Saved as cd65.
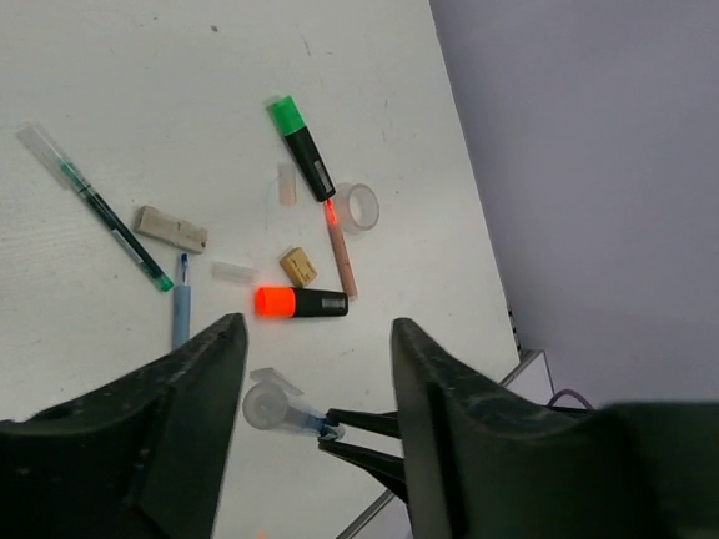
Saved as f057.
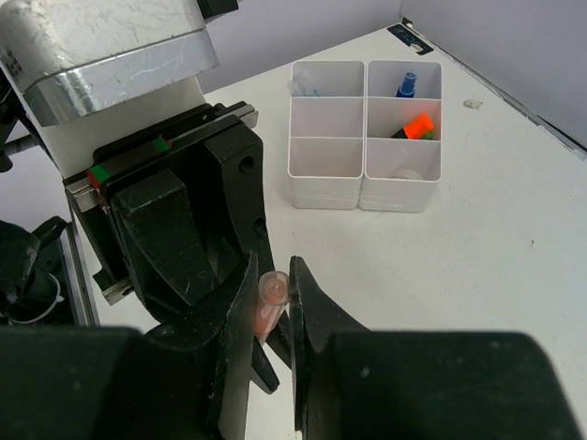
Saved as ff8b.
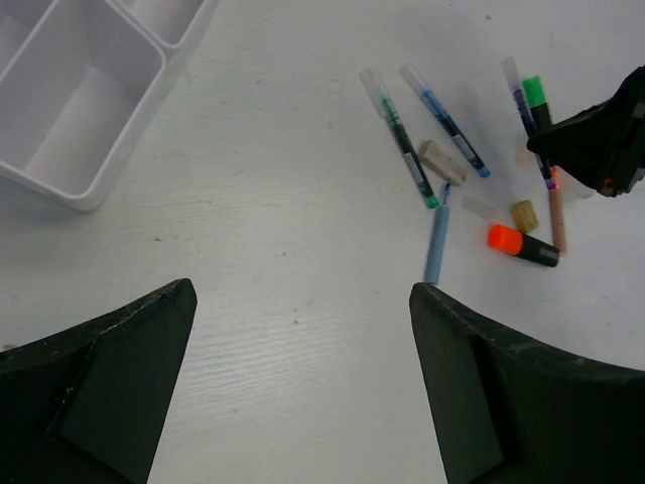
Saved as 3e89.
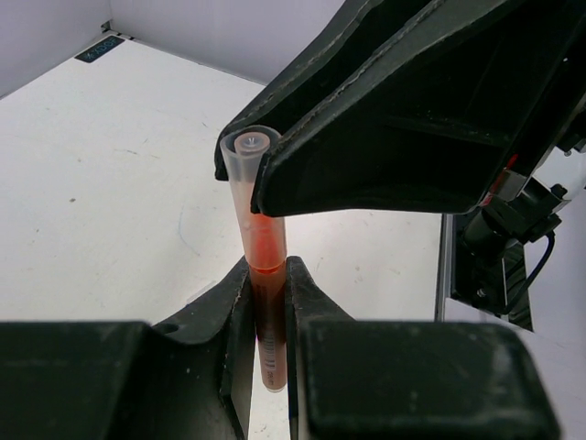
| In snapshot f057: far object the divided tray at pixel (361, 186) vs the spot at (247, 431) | the divided tray at pixel (361, 186) |
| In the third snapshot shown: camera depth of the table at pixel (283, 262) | 12.4 inches |
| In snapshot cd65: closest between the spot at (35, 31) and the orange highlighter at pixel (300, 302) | the spot at (35, 31) |
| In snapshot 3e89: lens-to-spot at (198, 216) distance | 18.7 inches |
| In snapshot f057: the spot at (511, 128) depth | 22.8 inches |
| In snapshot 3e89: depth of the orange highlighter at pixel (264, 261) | 4.1 inches |
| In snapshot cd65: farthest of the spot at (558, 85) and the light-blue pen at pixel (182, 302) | the spot at (558, 85) |
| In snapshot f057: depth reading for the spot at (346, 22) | 29.5 inches |
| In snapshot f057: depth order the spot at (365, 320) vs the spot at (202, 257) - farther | the spot at (365, 320) |
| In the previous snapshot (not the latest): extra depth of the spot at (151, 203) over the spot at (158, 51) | 2.5 inches |
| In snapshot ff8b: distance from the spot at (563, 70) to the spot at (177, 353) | 22.3 inches |
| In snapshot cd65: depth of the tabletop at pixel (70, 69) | 13.1 inches |
